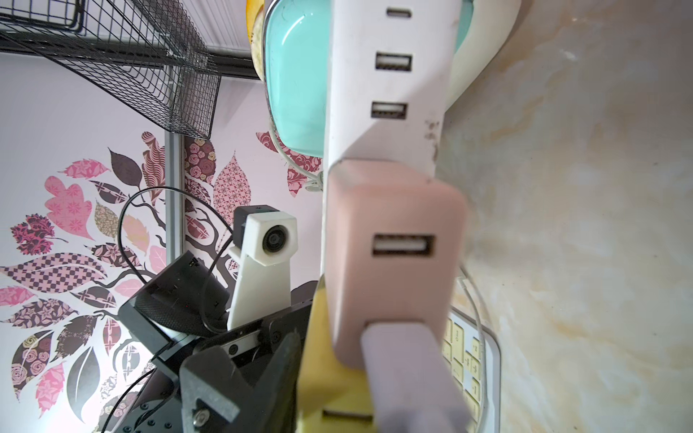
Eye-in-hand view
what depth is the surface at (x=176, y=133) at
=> 54.6 centimetres
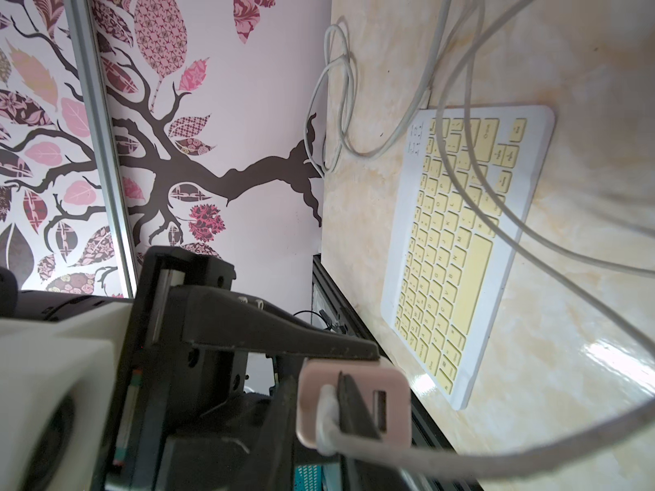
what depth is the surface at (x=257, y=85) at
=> 56.9 centimetres
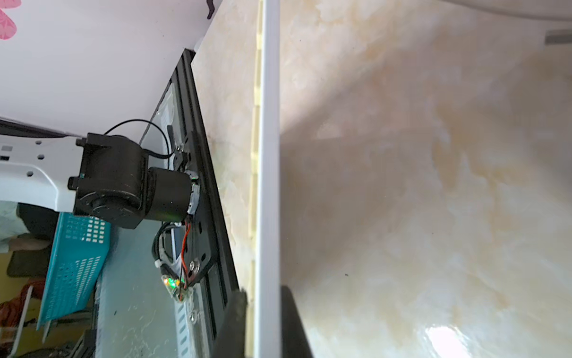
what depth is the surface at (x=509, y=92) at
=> 17.5 centimetres
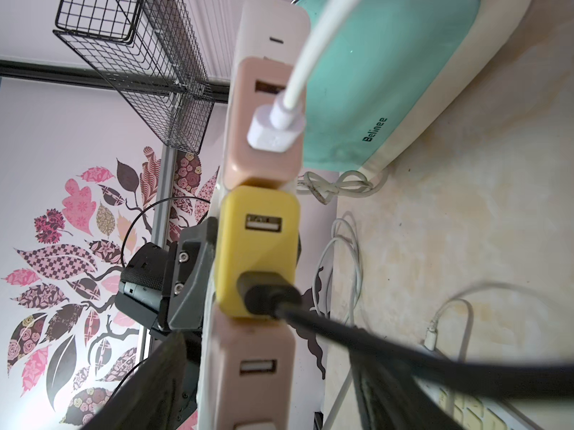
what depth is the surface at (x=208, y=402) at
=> 8.1 centimetres
